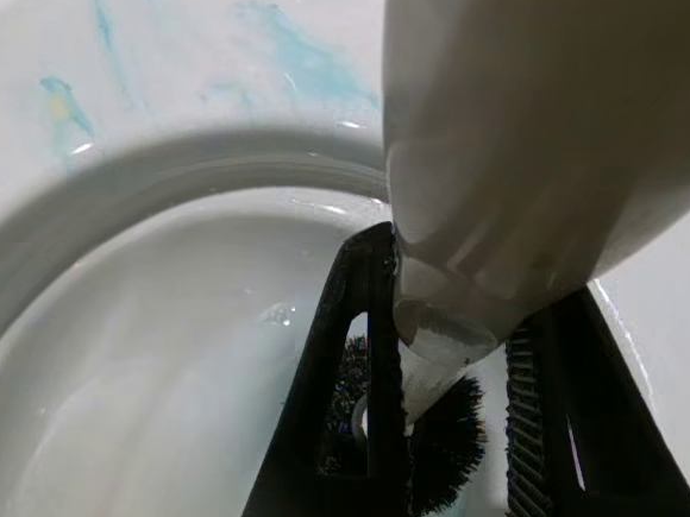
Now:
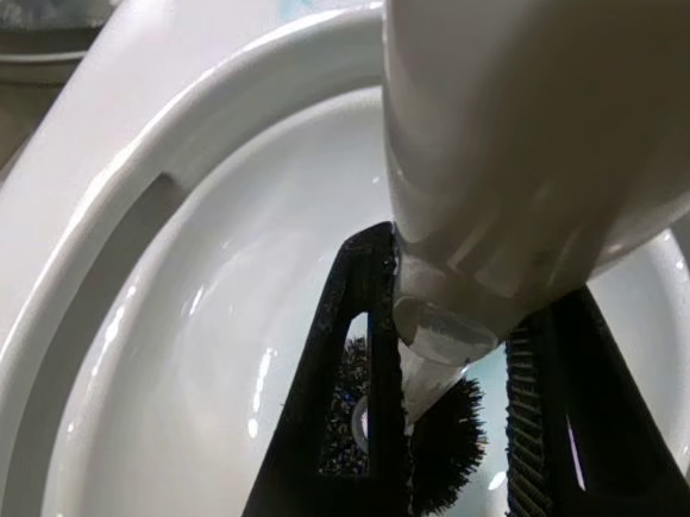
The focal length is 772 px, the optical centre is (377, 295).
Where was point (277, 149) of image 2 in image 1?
[98, 278]
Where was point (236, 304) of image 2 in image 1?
[78, 452]
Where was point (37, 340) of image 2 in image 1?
out of view
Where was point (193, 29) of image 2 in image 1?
out of view
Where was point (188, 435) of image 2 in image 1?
out of view
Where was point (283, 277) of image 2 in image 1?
[134, 411]
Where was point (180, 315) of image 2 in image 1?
[5, 481]
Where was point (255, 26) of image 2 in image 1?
[27, 160]
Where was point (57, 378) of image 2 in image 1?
out of view
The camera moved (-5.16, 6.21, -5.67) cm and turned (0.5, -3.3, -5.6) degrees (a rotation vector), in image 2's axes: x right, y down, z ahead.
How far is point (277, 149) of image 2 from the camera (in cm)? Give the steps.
Match in image 1: (98, 278)
Lens distortion: small
Corrected for the turn = (98, 278) rotated by (-0.5, 3.3, 5.6) degrees = (150, 261)
Disparity in x = 150 - 277 = -127 px
Pixels from centre = 150 - 377 = -227 px
Depth = (focal length · move right - pixels from centre · move ahead) / disparity = (772 · (-5.16) - (-227) · (-5.67)) / (-127) = (-3983.52 - 1287.09) / (-127) = -5270.61 / (-127) = 41.5 cm
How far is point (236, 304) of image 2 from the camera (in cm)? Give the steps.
Match in image 1: (78, 452)
Lens distortion: small
Corrected for the turn = (78, 452) rotated by (-0.5, 3.3, 5.6) degrees = (114, 428)
Disparity in y = 428 - 304 = 124 px
Pixels from centre = 428 - 295 = 133 px
Depth = (focal length · move down - pixels from centre · move ahead) / disparity = (772 · 6.21 - 133 · (-5.67)) / 124 = (4794.12 - (-754.11)) / 124 = 5548.23 / 124 = 44.7 cm
